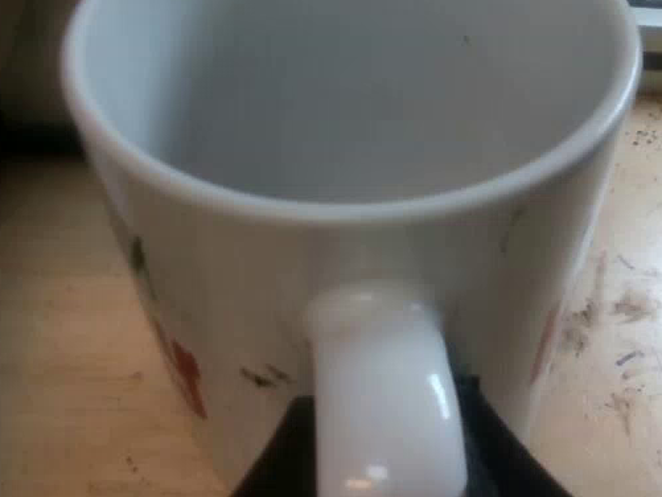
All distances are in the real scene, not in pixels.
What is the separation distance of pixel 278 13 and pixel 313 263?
0.076 meters

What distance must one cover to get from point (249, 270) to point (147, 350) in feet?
0.399

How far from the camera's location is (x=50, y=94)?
24.3 centimetres

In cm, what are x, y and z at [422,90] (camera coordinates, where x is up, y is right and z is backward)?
(3.4, 1.9, -17.3)

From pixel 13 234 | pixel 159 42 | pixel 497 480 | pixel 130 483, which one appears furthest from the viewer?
pixel 13 234

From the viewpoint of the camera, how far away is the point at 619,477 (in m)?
0.207

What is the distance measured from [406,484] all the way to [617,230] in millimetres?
202

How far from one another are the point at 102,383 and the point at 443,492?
14.8 cm

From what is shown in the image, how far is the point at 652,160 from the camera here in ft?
0.944

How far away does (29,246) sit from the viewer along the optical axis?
240mm

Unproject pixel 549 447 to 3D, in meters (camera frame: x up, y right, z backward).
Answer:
(-0.053, 0.058, -0.211)

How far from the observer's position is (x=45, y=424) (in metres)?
0.204

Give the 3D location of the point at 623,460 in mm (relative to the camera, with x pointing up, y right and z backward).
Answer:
(-56, 78, -210)

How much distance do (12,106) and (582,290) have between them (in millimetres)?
179

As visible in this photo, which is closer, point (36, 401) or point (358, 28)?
point (358, 28)

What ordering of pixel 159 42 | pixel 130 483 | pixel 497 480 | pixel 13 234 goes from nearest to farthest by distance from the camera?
pixel 497 480, pixel 159 42, pixel 130 483, pixel 13 234

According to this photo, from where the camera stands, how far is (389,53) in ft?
0.555

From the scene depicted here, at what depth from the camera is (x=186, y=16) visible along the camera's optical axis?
0.153m

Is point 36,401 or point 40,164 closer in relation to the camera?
point 36,401

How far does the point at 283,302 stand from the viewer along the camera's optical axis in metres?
0.108

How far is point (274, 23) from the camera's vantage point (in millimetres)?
163
